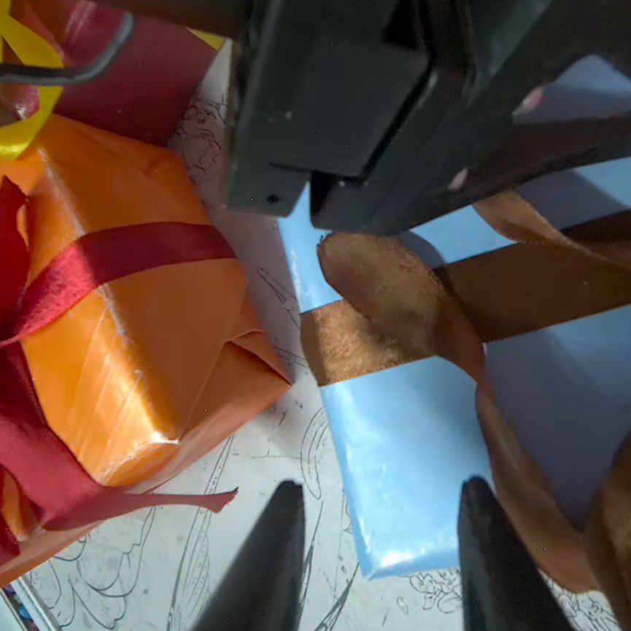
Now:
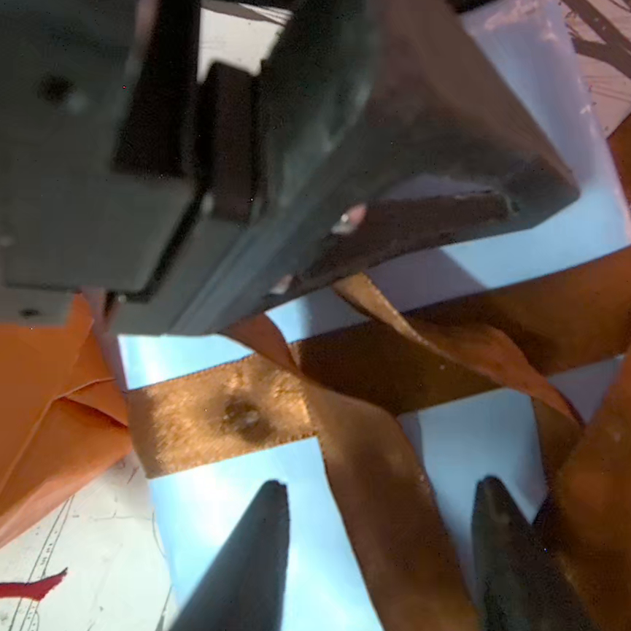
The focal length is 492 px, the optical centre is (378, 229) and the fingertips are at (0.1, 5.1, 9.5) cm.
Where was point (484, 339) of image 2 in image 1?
[629, 247]
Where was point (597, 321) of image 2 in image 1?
out of view
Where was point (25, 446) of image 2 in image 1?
[209, 375]
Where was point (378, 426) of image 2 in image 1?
[526, 333]
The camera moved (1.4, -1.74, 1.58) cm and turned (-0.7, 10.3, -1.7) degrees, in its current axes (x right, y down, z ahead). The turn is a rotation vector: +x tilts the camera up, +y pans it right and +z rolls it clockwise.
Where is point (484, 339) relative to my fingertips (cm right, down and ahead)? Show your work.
In image 1: (629, 247)
Lens distortion: small
With the camera's turn undone = (629, 247) rotated by (0.7, -10.3, 1.7) degrees = (525, 246)
Disparity in y = 246 - 339 = -93 px
Pixels from centre = 246 - 229 = 17 px
Depth = (focal length × move down - pixels from centre × move ahead) / disparity = (492 × (-1.74) - 17 × 1.58) / (-93) = (-856.08 - 26.86) / (-93) = -882.94 / (-93) = 9.5 cm
Right of the camera = (x - centre x) × depth / focal length = (484 - 378) × 9.5 / 492 = 2.0 cm
Down from the camera = (y - centre y) × depth / focal length = (339 - 229) × 9.5 / 492 = 2.1 cm
From the fingertips = (right, down, depth) - fingertips = (2.0, 2.1, 9.5) - (0.1, 5.1, 9.5) = (1.9, -3.0, 0.0) cm
Between the fingers? no
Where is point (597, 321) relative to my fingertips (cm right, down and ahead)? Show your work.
In image 1: out of view, so can't triangulate
Depth by eye ≈ 10.7 cm
Right of the camera = (x - centre x) × depth / focal length = (597 - 378) × 10.7 / 492 = 4.8 cm
Down from the camera = (y - centre y) × depth / focal length = (321 - 229) × 10.7 / 492 = 2.0 cm
From the fingertips = (right, down, depth) - fingertips = (4.8, 2.0, 10.7) - (0.1, 5.1, 9.5) = (4.7, -3.1, 1.2) cm
Between the fingers? no
